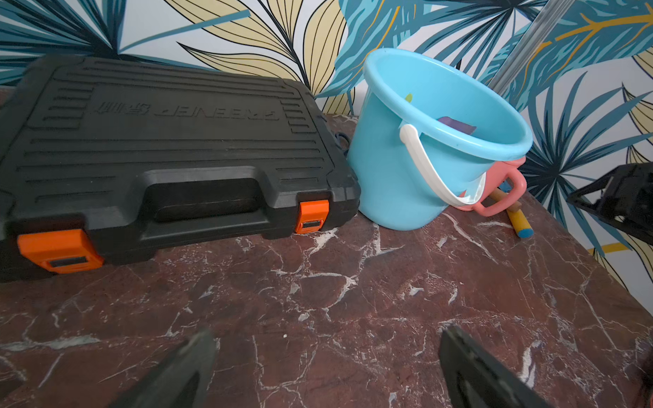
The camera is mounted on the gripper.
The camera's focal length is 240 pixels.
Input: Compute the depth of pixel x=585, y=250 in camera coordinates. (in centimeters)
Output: Roughly 49.5 centimeters from the viewpoint.
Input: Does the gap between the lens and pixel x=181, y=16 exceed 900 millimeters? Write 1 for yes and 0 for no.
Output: 0
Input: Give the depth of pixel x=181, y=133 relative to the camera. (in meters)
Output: Somewhere near 0.275 meters.
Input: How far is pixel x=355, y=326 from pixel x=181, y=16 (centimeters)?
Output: Around 50.1 centimeters.
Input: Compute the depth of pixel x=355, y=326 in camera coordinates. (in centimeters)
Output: 27.3 centimeters from the camera.
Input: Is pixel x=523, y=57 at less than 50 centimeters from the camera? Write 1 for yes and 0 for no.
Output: 0
